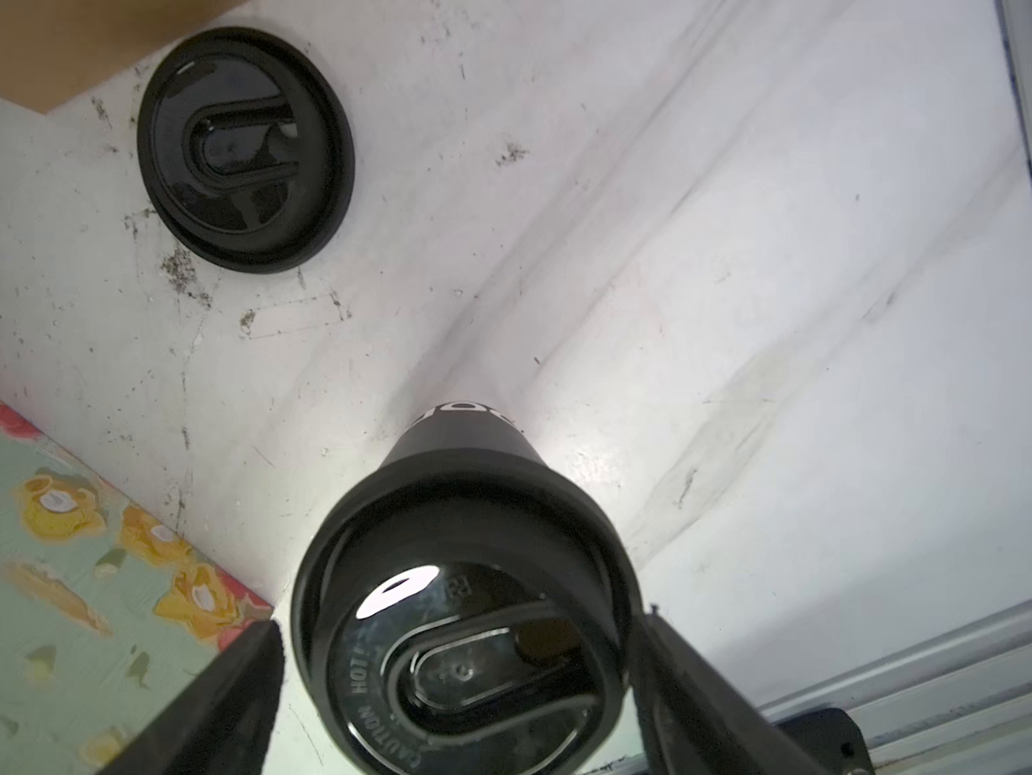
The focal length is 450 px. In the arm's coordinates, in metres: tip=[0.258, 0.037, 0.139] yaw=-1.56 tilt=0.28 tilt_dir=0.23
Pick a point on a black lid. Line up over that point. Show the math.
Black lid: pixel (244, 136)
Going straight down, the gripper lands at: (445, 640)
Offset right in the image: about -0.087 m
Offset up in the image: about 0.124 m
Image right, in the arm's axes = (cos(yaw), sin(yaw)) = (cos(-1.56), sin(-1.56)) = (0.011, -1.000)
Image up, in the arm's axes = (-sin(yaw), cos(yaw)) = (1.000, 0.011)
Move = offset right * image right + offset up * image up = -0.087 * (0.011, -1.000) + 0.124 * (1.000, 0.011) = (0.123, 0.088) m
New position = tip + move = (0.258, 0.037) + (0.123, 0.088) = (0.381, 0.125) m
Length of the move = sqrt(0.123^2 + 0.088^2) = 0.151 m
Lined up already (within 0.02 m)? 0.151 >= 0.02, so no
